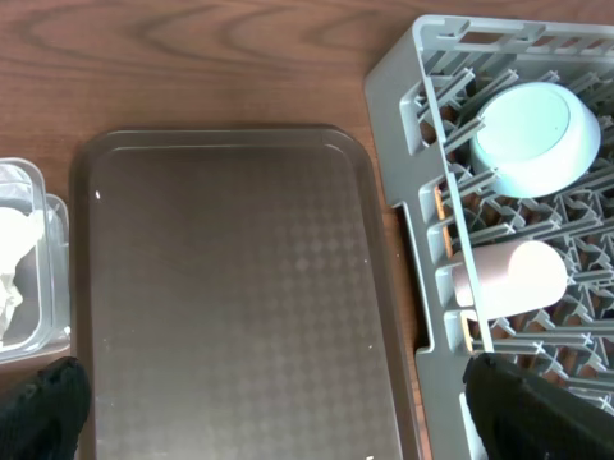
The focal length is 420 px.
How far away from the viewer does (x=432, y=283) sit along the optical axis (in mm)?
399

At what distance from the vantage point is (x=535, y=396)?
0.07m

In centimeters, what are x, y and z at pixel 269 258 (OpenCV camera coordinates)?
(-3.8, 2.8, 40.8)

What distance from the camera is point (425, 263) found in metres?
0.41

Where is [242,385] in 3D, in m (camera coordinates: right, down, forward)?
(-0.059, 0.141, 0.372)

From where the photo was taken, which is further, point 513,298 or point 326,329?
point 326,329

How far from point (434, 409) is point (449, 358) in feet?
0.20

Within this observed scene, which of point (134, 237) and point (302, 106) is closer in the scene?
point (134, 237)

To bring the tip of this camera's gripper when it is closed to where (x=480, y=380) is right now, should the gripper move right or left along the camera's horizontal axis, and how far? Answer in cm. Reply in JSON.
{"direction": "right", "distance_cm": 4.6}

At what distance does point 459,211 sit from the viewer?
36.7 cm

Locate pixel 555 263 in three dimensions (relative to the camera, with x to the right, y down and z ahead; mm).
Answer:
(213, 29, 372)

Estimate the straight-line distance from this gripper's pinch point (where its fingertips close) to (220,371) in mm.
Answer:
299

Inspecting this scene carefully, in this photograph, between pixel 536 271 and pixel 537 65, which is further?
pixel 537 65

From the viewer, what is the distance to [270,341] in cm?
38.9

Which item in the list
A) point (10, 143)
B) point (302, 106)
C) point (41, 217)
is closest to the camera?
point (41, 217)

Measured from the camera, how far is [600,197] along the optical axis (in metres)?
0.53

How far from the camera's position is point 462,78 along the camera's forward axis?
0.42m

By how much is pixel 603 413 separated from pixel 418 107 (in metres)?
0.38

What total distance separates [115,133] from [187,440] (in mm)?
288

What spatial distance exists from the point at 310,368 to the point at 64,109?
345mm

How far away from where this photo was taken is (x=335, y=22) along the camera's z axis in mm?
506

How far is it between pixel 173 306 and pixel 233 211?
108mm

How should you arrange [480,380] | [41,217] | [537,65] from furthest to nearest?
[537,65]
[41,217]
[480,380]

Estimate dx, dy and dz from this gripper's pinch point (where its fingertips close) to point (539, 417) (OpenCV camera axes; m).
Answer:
(0.048, -0.002, -0.022)

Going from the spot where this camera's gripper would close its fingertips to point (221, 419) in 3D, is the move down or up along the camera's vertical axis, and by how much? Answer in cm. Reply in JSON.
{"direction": "down", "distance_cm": 13.4}

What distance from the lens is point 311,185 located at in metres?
0.44

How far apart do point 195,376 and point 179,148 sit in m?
0.22
